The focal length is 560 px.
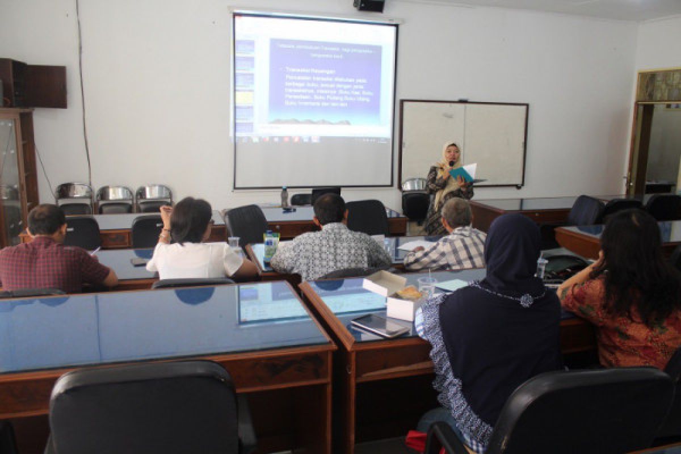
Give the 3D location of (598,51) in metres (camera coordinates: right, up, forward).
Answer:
(3.77, 2.57, 8.16)

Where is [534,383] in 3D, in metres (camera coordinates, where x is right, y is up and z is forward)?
(0.46, -0.37, 1.33)

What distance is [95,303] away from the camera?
222 cm

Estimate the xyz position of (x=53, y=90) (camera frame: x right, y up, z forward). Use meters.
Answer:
(-3.02, 1.43, 5.86)

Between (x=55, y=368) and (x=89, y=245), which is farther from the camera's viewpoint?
(x=89, y=245)

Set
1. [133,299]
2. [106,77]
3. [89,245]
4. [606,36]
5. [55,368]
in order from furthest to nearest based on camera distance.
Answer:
1. [606,36]
2. [106,77]
3. [89,245]
4. [133,299]
5. [55,368]

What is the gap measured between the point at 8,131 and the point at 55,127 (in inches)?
28.2

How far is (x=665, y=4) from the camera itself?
7070mm

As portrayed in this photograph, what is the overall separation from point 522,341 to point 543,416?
387mm

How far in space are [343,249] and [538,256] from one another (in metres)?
1.37

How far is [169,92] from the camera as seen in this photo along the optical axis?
638cm

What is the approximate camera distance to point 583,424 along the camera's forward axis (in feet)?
4.63

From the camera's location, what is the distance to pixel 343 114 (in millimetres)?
7039

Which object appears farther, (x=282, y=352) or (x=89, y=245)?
(x=89, y=245)

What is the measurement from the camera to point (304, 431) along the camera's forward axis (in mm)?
2355

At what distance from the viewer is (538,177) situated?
8.15 meters

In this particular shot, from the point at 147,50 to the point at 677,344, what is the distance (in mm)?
5925

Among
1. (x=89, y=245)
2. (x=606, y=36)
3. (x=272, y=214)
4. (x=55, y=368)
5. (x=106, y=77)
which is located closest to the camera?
(x=55, y=368)

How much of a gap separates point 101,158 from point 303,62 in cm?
259

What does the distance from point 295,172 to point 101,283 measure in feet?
14.2

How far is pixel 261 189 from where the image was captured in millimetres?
6871

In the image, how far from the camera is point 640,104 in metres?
8.39

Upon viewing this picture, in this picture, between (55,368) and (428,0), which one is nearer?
(55,368)
